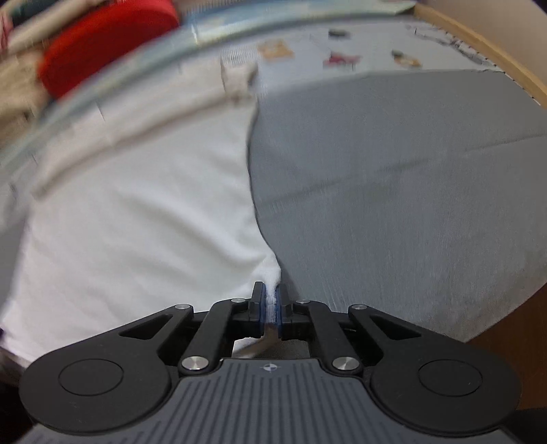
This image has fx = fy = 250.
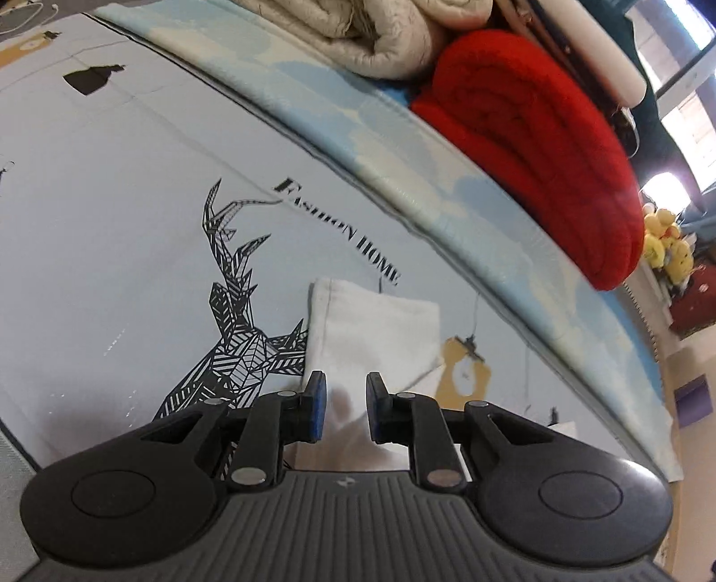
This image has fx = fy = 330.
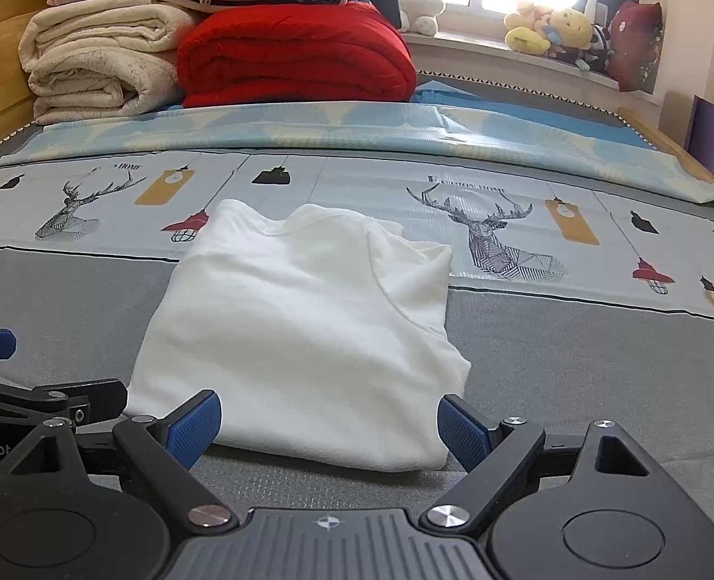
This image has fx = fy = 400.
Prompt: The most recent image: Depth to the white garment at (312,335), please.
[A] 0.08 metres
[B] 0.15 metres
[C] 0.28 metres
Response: C

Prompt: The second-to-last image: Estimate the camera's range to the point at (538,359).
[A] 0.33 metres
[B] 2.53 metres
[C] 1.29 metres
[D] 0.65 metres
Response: A

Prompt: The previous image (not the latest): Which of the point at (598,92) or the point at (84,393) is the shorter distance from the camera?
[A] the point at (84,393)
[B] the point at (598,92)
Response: A

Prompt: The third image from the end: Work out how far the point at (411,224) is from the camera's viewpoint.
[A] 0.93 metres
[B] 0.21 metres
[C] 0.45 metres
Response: B

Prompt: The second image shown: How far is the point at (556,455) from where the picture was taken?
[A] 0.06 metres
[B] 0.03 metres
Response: A

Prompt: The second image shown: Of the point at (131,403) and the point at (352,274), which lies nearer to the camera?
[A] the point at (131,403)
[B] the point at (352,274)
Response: A

